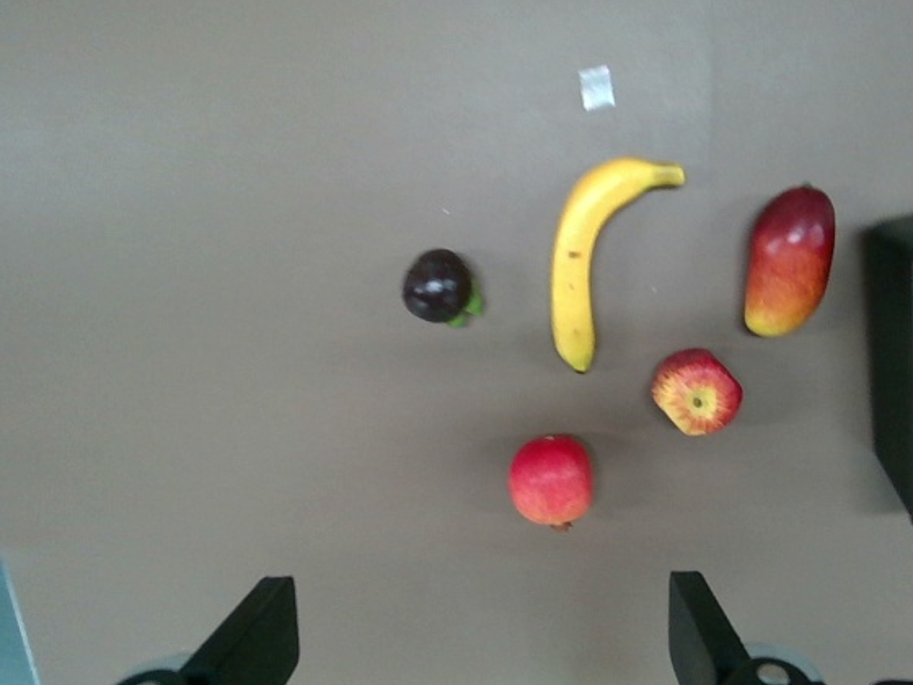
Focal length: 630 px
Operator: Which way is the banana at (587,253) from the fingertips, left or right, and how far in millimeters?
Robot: 60 right
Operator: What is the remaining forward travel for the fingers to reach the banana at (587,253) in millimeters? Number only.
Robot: 368
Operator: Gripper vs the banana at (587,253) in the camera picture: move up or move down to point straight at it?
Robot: up
